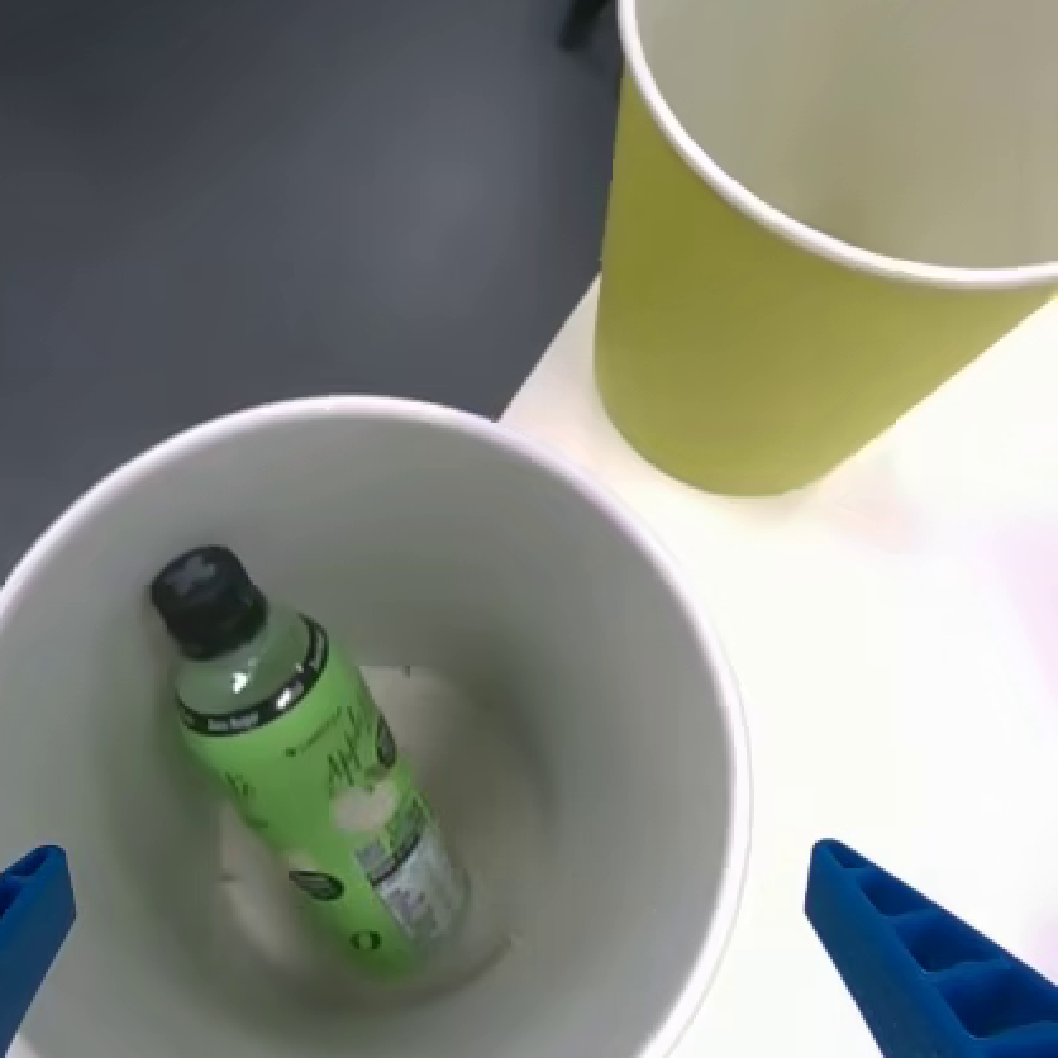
Q1. Say which is nearer to the lens: the plastic bottle at <310, 801> or the green bin at <730, 360>.
A1. The plastic bottle sits closer.

Q2. Range to the gray bin at <654, 990>?
A2. It's roughly 0.252 meters from the lens.

Q3. Any idea how wide the plastic bottle at <310, 801> is?
A3. Close to 0.059 meters.

Q4. The green bin at <730, 360> is how far from the gray bin at <654, 990>?
A4. 0.243 meters or so.

